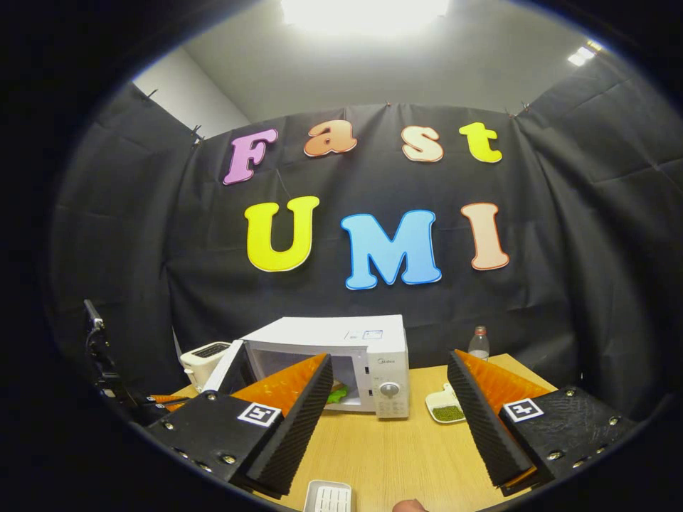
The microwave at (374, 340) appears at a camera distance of 48.3 cm.
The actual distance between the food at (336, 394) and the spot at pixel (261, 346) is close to 24.1 cm.
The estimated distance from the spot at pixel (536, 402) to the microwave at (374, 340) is 46.0 cm.
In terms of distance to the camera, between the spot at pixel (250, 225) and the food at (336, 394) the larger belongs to the spot at pixel (250, 225).
